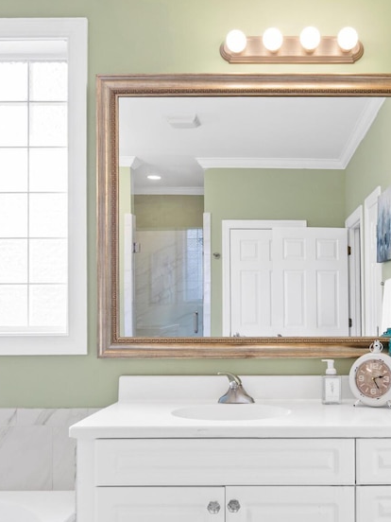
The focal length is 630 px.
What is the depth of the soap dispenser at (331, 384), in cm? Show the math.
Edges: (331, 359), (331, 403)
True size ≈ 16.4 cm
Apparent size = 403 - 359 = 44 px
Distance = focal length × true size / apparent size = 630 × 16.4 / 44 = 234.8 cm
